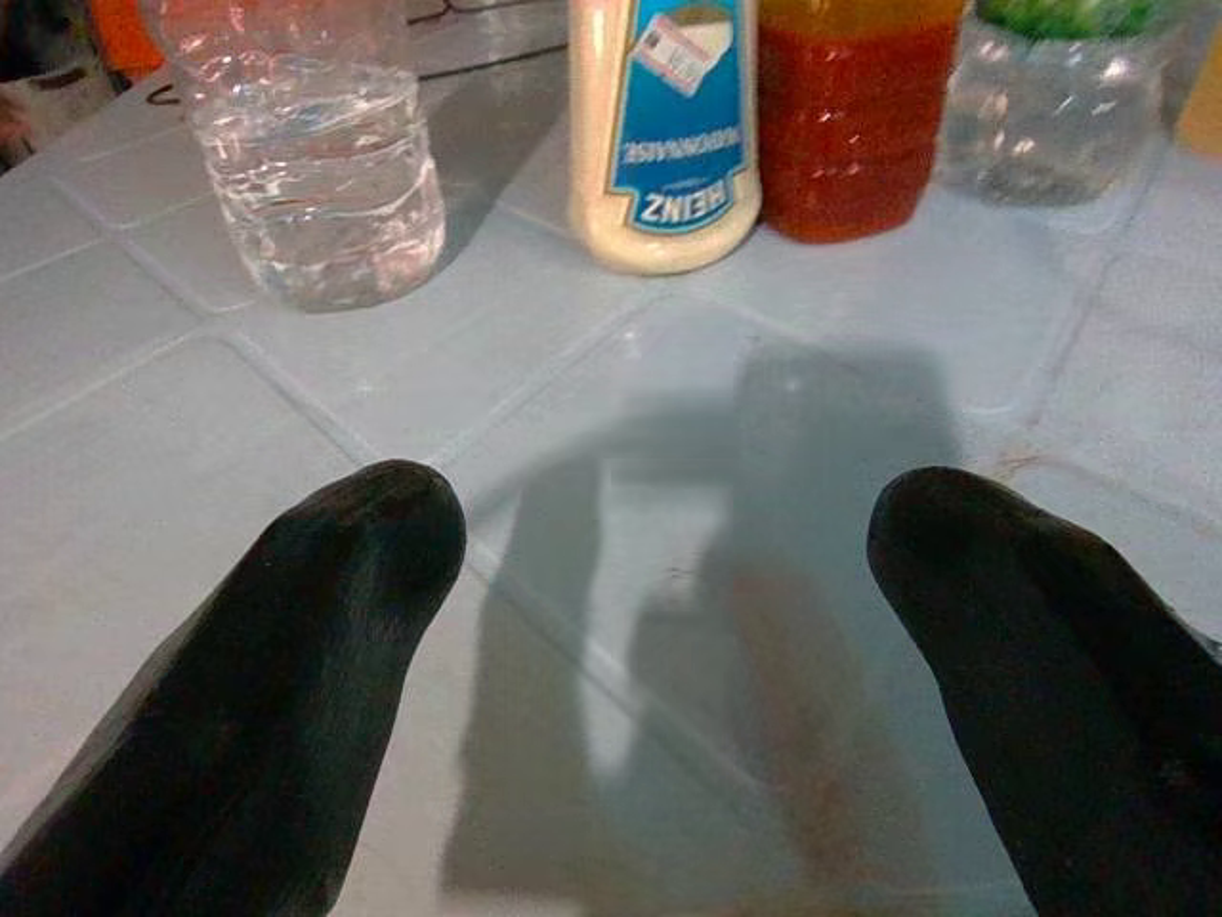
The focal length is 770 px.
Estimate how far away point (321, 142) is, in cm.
20.3
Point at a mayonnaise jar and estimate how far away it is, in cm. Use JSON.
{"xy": [663, 191], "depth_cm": 21.6}
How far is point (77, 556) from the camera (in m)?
0.164
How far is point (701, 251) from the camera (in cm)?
23.1
